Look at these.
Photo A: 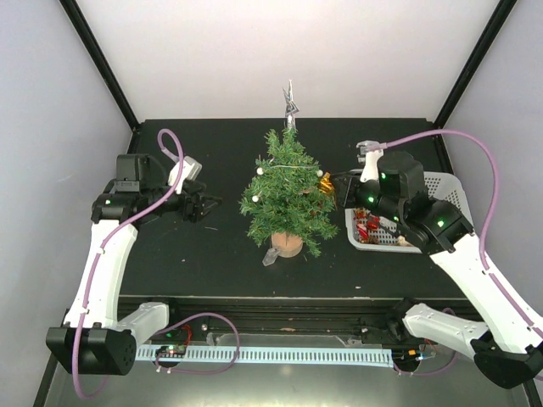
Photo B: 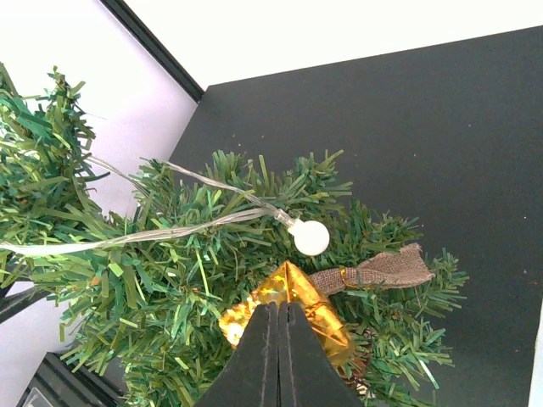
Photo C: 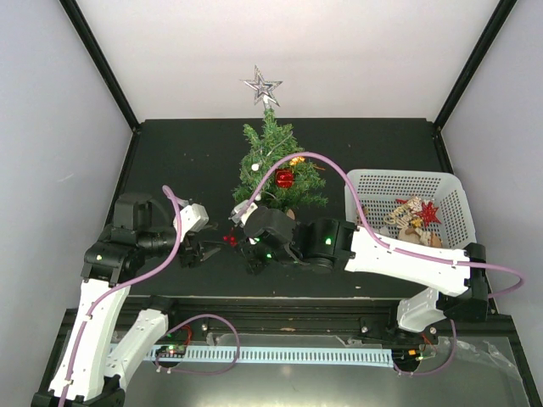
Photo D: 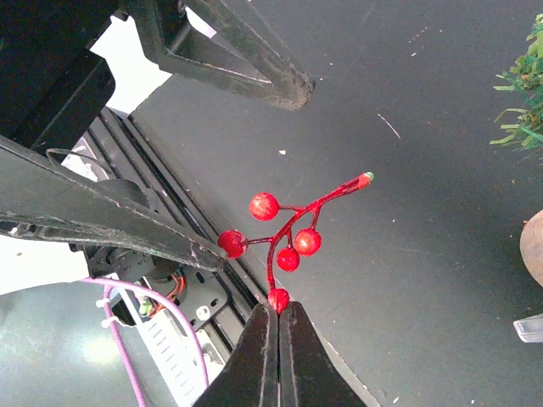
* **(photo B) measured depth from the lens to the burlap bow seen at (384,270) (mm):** 196
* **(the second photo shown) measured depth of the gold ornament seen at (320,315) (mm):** 98
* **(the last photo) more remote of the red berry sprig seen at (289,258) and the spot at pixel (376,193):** spot at pixel (376,193)
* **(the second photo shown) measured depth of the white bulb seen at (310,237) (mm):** 143
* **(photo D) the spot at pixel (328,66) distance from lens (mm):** 442
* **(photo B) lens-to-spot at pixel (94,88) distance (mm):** 732
